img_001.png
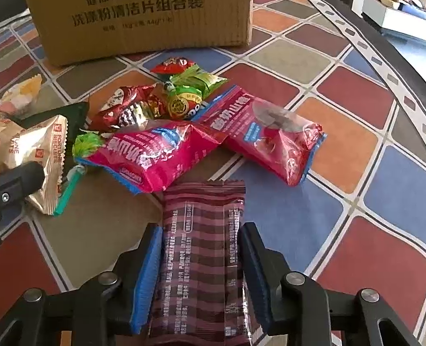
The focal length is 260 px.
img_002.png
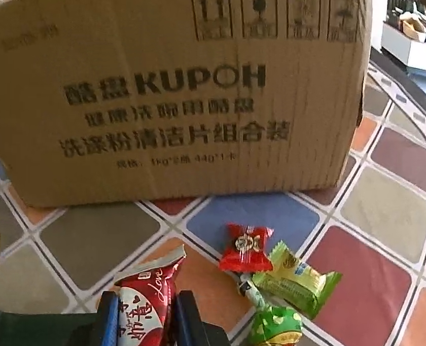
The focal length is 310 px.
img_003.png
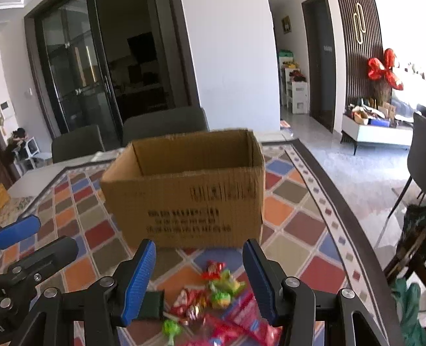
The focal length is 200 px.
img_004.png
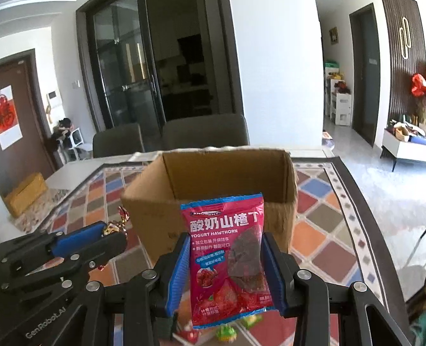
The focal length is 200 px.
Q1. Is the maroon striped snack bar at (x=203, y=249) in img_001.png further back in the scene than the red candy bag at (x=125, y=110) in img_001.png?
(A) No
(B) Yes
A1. (A)

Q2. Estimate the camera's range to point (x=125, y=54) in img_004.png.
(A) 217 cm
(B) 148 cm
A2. (B)

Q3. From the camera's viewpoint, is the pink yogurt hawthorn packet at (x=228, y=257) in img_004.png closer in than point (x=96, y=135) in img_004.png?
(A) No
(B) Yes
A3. (B)

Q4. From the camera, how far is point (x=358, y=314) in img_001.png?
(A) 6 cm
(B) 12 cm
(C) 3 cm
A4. (A)

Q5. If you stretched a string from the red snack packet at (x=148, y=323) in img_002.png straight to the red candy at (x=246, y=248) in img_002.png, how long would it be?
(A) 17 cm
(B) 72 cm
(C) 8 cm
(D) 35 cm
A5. (C)

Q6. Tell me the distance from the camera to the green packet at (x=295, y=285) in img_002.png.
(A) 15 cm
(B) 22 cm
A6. (A)

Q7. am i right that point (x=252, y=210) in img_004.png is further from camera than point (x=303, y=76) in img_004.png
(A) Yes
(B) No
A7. (B)

